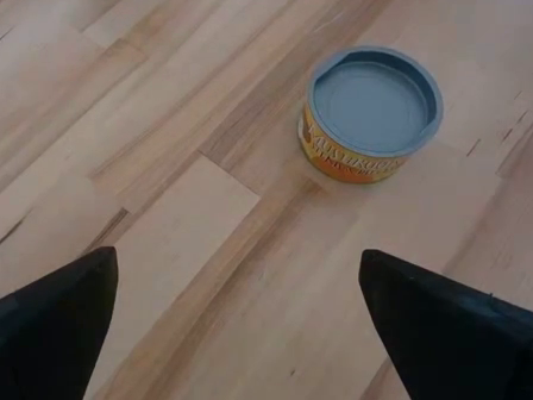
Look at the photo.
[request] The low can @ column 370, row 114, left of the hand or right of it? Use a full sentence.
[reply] Horizontally, the low can @ column 370, row 114 is offset from the gripper to the right.
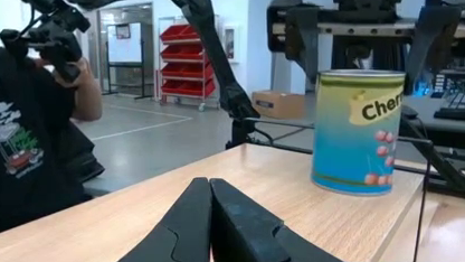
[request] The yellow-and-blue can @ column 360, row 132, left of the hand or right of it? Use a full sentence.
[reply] Horizontally, the yellow-and-blue can @ column 360, row 132 is offset from the gripper to the right.
